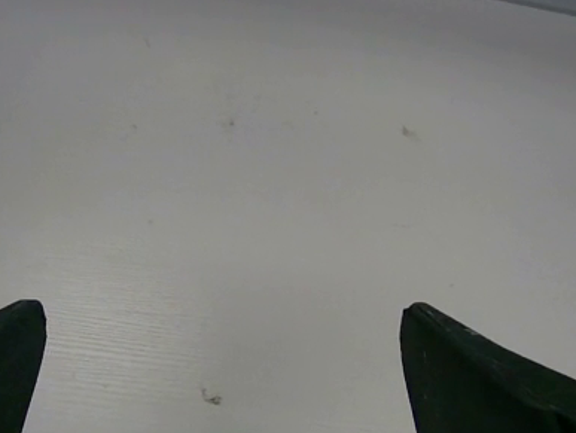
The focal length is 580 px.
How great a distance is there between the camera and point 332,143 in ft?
1.988

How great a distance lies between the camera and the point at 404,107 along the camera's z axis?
65.8 centimetres

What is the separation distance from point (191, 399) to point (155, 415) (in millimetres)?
30

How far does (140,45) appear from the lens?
609 millimetres

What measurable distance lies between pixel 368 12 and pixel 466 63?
13.3 cm

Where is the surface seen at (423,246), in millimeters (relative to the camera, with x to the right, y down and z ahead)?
(128, 29, 568)

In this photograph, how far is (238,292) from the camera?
1.616 ft

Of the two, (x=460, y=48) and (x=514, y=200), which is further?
(x=460, y=48)

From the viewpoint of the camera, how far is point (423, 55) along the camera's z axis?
0.713m

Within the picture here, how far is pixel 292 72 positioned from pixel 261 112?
72 mm

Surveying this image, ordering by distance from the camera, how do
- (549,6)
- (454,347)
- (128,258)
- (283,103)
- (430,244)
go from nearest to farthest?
(454,347) < (128,258) < (430,244) < (283,103) < (549,6)

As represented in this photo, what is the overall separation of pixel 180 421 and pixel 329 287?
0.175m

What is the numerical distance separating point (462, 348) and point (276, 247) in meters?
0.416

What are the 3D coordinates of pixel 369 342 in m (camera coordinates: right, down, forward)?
(0.069, 0.109, 0.500)

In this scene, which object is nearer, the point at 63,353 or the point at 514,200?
the point at 63,353

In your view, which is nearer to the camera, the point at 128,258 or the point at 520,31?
the point at 128,258

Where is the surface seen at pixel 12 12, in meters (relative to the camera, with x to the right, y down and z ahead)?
(-0.286, -0.212, 0.590)

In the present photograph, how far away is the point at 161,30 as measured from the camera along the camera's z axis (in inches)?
24.73

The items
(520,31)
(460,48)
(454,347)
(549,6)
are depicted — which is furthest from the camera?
(549,6)

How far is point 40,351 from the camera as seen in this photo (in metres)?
0.143

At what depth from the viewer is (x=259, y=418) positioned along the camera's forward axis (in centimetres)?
44.3

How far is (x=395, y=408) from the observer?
476mm

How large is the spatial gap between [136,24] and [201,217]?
9.75 inches
